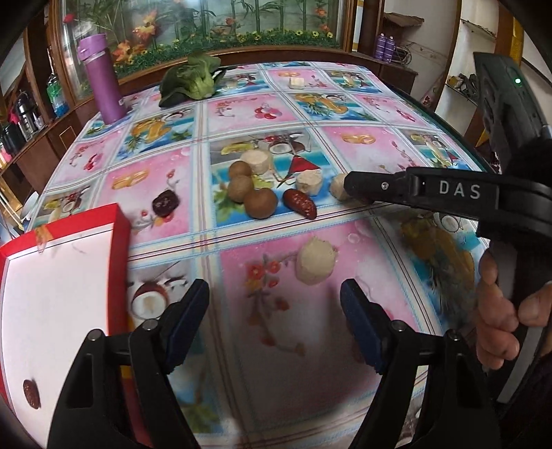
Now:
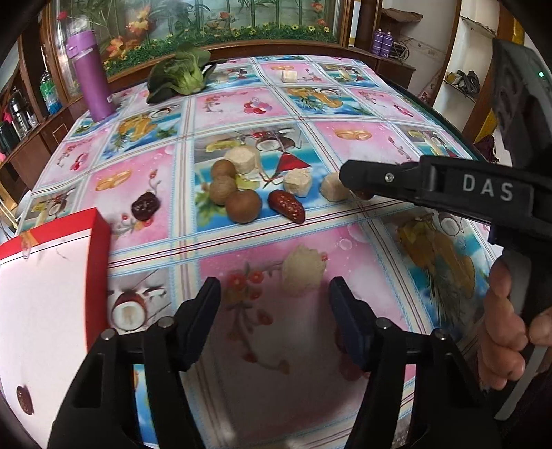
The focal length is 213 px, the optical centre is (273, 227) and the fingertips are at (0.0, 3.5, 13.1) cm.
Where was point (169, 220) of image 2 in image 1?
[189, 216]
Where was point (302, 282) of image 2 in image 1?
[315, 272]
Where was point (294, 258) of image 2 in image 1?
[308, 250]
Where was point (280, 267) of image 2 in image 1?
[295, 258]
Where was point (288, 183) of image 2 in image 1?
[301, 183]
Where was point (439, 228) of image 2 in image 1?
[440, 225]
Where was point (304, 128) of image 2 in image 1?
[313, 133]
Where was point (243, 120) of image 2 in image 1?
[254, 125]
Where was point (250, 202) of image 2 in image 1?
[266, 199]
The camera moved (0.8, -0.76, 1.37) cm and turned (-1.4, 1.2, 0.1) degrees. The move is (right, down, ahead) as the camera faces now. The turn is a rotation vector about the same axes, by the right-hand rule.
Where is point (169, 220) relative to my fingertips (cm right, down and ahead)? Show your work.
Same point in image 1: (189, 216)
Lens distortion: too large to triangulate
Depth ≈ 15.5 cm
Right of the camera ≈ -8.3 cm
Down from the camera ≈ -0.6 cm
Offset = (right, down, depth) - fingertips = (-8.3, -0.6, 15.5) - (0.0, 3.5, 13.1) = (-8.3, -4.1, 2.4) cm
If I closed now, would that point be between the fingertips? no
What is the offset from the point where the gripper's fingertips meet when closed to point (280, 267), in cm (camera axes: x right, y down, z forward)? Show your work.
Same point in image 1: (295, 258)
Lens distortion: small
With the camera's turn undone = (295, 258) rotated by (1.4, -1.2, -0.1) degrees = (290, 253)
Disparity in y = 253 - 267 = -14 px
Pixels from centre = 253 - 227 = 26 px
Depth = (focal length * move down - pixels from centre * move ahead) / disparity = (213 * (-0.76) - 26 * 1.37) / (-14) = (-161.88 - 35.62) / (-14) = -197.5 / (-14) = 14.1 cm
Right of the camera = (x - centre x) * depth / focal length = (280 - 273) * 14.1 / 213 = 0.5 cm
Down from the camera = (y - centre y) * depth / focal length = (267 - 227) * 14.1 / 213 = 2.6 cm
Offset = (right, down, depth) - fingertips = (0.5, 2.6, 14.1) - (0.0, 3.5, 13.1) = (0.5, -0.9, 1.0) cm
If I closed now, would that point be between the fingertips? maybe
